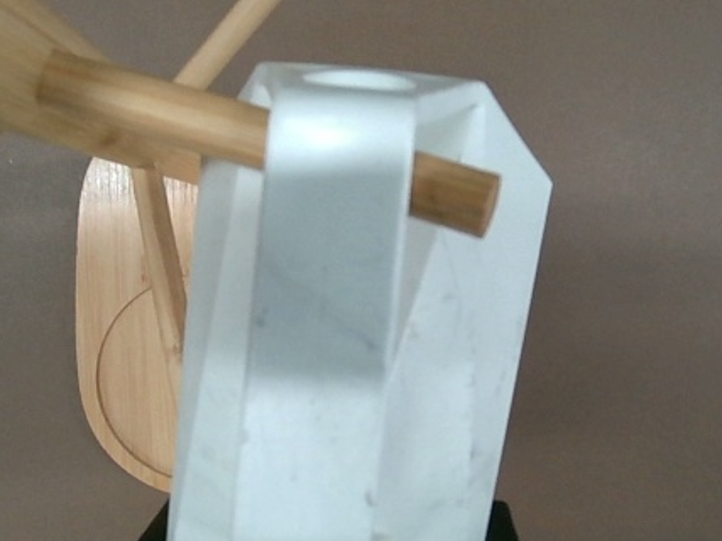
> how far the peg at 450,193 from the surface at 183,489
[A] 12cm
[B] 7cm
B
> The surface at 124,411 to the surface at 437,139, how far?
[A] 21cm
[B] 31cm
B
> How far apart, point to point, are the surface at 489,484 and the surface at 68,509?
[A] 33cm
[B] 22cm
A
